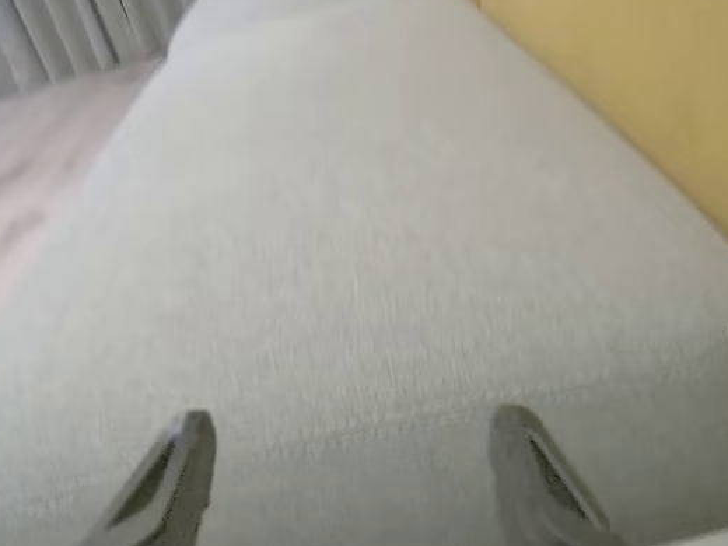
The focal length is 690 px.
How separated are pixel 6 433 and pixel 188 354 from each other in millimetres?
119

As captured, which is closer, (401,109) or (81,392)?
(81,392)

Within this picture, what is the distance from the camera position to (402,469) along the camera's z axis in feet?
1.186

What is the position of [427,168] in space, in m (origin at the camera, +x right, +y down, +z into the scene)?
(0.049, -0.079, 0.552)

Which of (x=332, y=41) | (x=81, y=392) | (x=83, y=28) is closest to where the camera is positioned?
(x=81, y=392)

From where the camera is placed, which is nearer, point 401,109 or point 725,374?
point 725,374

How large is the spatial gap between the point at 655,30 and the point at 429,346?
0.346m

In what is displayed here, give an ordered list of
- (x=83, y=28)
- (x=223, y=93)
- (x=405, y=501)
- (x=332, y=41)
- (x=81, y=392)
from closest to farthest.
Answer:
(x=405, y=501)
(x=81, y=392)
(x=223, y=93)
(x=332, y=41)
(x=83, y=28)

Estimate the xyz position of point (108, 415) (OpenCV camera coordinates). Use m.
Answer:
(-0.149, 0.082, 0.391)

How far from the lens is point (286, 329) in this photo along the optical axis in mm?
411

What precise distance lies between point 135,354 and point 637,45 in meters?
0.471

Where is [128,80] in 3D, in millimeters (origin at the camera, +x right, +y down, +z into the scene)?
(-951, -765, 2886)

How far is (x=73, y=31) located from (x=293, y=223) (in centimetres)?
307.1

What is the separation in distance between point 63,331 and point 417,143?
0.319 meters

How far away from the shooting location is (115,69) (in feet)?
10.483

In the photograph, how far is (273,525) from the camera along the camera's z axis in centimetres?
36.2

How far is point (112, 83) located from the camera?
2.902 metres

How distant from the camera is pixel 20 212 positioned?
1835mm

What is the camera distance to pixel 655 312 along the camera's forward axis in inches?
15.27

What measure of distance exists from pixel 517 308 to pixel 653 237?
10.7 centimetres

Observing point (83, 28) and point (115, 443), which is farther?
point (83, 28)

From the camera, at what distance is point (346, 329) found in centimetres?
40.1

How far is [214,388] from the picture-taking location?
1.275ft
